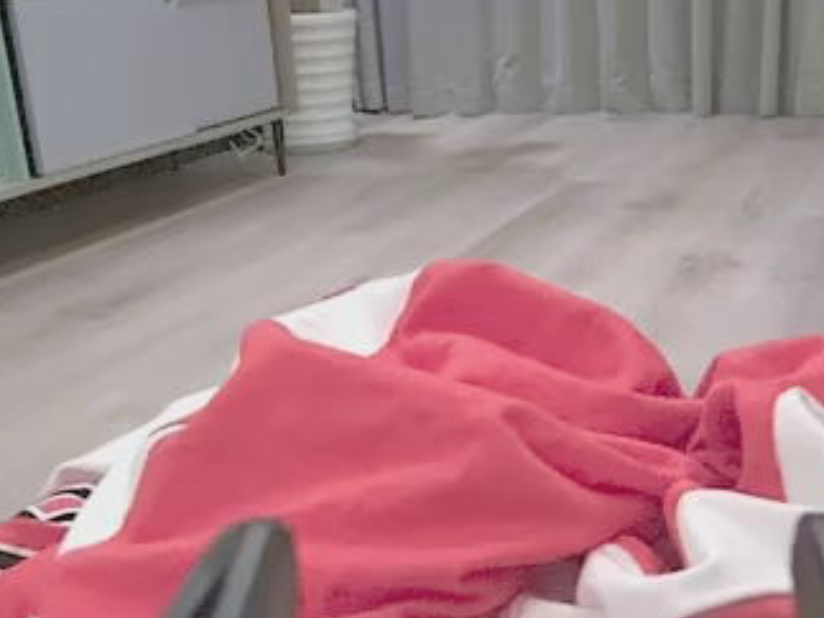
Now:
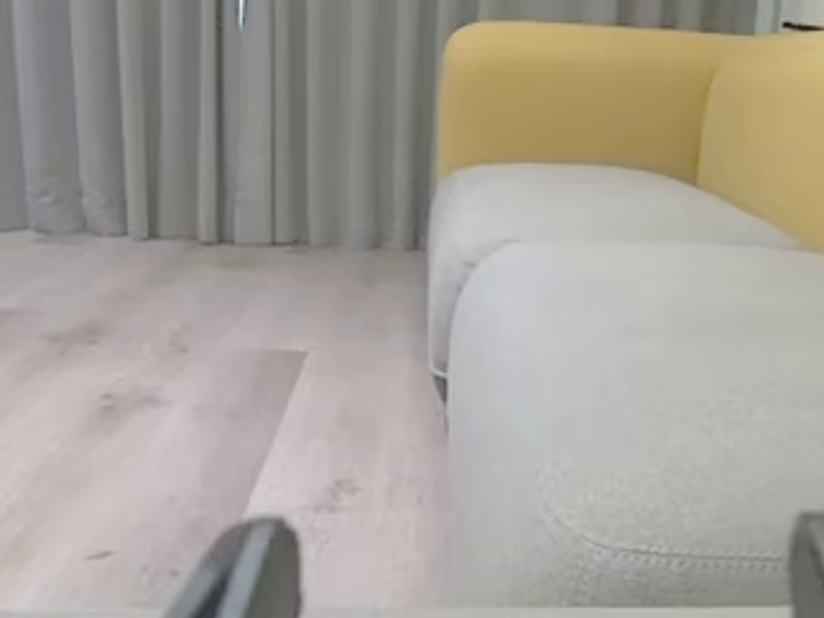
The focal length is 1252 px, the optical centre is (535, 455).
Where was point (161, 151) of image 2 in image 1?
[728, 25]
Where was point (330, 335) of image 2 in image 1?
out of view
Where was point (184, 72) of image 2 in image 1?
out of view
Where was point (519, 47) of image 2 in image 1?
out of view
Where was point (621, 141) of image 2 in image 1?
out of view
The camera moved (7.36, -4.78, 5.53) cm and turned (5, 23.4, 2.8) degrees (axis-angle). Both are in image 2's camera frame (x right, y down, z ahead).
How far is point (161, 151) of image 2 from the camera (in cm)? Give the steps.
Match in image 1: (728, 25)
Lens distortion: small
Corrected for the turn = (728, 25) rotated by (-5, -23.4, -2.8) degrees = (191, 140)
Shift in x = 191 - 161 = 30 px
Pixels from centre = 191 - 535 = -344 px
Depth = (focal length * move right - pixels from centre * move ahead) / shift = (1252 * 7.36 - (-344) * 5.53) / 30 = (9214.72 - (-1902.32)) / 30 = 11117.04 / 30 = 370.6 cm
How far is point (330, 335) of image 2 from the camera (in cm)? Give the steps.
Match in image 1: out of view, so can't triangulate
Depth by eye: about 262.3 cm
